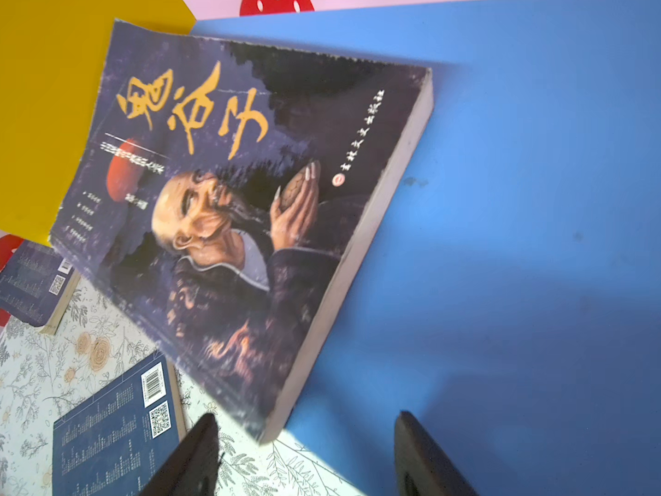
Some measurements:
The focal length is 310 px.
Along the line the hand is pointing, how far ahead of the fingertips does the navy book at (118, 434) lie? 15.4 centimeters
gripper cam: up or down to line up with the navy book at (118, 434)? down
Which way should you move, and how far in each direction, so you point directly at the dark book at (250, 148)? 2.4 centimeters left, then 6.4 centimeters up
Compute the depth of the dark book at (250, 148) in camera coordinates. 14.8 centimeters
